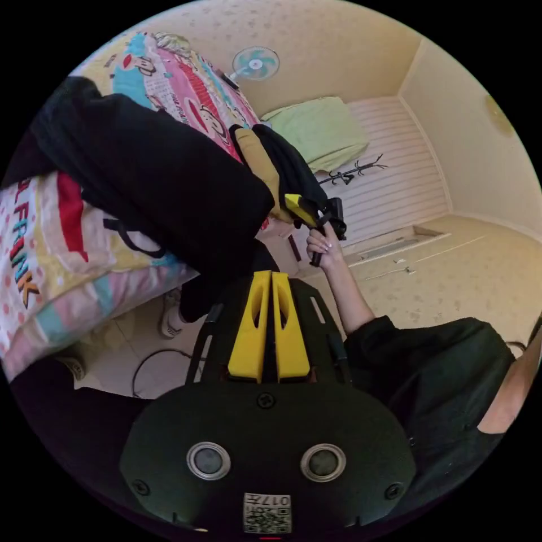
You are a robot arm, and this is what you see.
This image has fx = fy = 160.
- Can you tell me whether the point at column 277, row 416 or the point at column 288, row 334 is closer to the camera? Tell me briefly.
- The point at column 277, row 416 is closest.
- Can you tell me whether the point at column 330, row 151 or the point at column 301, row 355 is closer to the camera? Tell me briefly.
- The point at column 301, row 355 is closest.
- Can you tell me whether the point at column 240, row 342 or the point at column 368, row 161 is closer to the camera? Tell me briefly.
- The point at column 240, row 342 is closest.
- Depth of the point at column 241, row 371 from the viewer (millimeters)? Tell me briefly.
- The point at column 241, row 371 sits about 61mm away.
